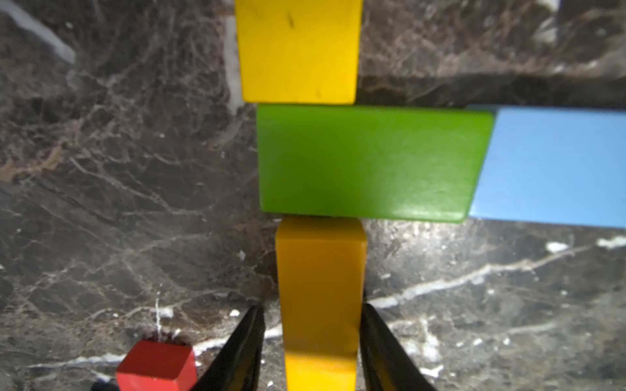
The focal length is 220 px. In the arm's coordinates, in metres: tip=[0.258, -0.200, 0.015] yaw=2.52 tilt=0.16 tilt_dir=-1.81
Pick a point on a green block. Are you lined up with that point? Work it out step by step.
Green block: pixel (372, 162)
Where the gripper would land: (307, 313)
Offset right in the image ≈ 0.019 m
Offset up in the image ≈ 0.065 m
Image right, in the arm's axes = (cos(yaw), sin(yaw)) = (cos(2.52), sin(2.52)) = (-0.813, 0.582)
Image up, in the arm's axes = (-sin(yaw), cos(yaw)) = (-0.582, -0.813)
Move = offset right × image right + offset up × image up = 0.019 × (-0.813, 0.582) + 0.065 × (-0.582, -0.813) = (-0.053, -0.042) m
Target = tip + move = (0.258, -0.200) + (-0.053, -0.042) = (0.205, -0.242) m
Length of the move = √((-0.053)² + (-0.042)²) = 0.068 m
Lined up (within 0.02 m)? 0.068 ≥ 0.02, so no
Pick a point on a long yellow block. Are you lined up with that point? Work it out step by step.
Long yellow block: pixel (297, 51)
Where the gripper would land: (307, 313)
Offset right in the image ≈ -0.001 m
Offset up in the image ≈ 0.090 m
Image right, in the arm's axes = (cos(yaw), sin(yaw)) = (cos(2.52), sin(2.52)) = (-0.813, 0.582)
Image up, in the arm's axes = (-sin(yaw), cos(yaw)) = (-0.582, -0.813)
Move = offset right × image right + offset up × image up = -0.001 × (-0.813, 0.582) + 0.090 × (-0.582, -0.813) = (-0.052, -0.074) m
Target = tip + move = (0.258, -0.200) + (-0.052, -0.074) = (0.206, -0.274) m
Length of the move = √((-0.052)² + (-0.074)²) = 0.090 m
Lined up (within 0.02 m)? 0.090 ≥ 0.02, so no
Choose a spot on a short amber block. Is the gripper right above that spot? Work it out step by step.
Short amber block: pixel (320, 287)
Where the gripper would land: (307, 313)
Offset right in the image ≈ 0.005 m
Offset up in the image ≈ 0.023 m
Image right, in the arm's axes = (cos(yaw), sin(yaw)) = (cos(2.52), sin(2.52)) = (-0.813, 0.582)
Image up, in the arm's axes = (-sin(yaw), cos(yaw)) = (-0.582, -0.813)
Move = offset right × image right + offset up × image up = 0.005 × (-0.813, 0.582) + 0.023 × (-0.582, -0.813) = (-0.017, -0.016) m
Target = tip + move = (0.258, -0.200) + (-0.017, -0.016) = (0.241, -0.216) m
Length of the move = √((-0.017)² + (-0.016)²) = 0.023 m
Lined up (within 0.02 m)? 0.023 ≥ 0.02, so no
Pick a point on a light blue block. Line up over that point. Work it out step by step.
Light blue block: pixel (556, 165)
Where the gripper would land: (307, 313)
Offset right in the image ≈ 0.065 m
Offset up in the image ≈ 0.065 m
Image right, in the arm's axes = (cos(yaw), sin(yaw)) = (cos(2.52), sin(2.52)) = (-0.813, 0.582)
Image up, in the arm's axes = (-sin(yaw), cos(yaw)) = (-0.582, -0.813)
Move = offset right × image right + offset up × image up = 0.065 × (-0.813, 0.582) + 0.065 × (-0.582, -0.813) = (-0.091, -0.015) m
Target = tip + move = (0.258, -0.200) + (-0.091, -0.015) = (0.167, -0.215) m
Length of the move = √((-0.091)² + (-0.015)²) = 0.092 m
Lined up before the move (within 0.02 m)? 0.092 ≥ 0.02, so no
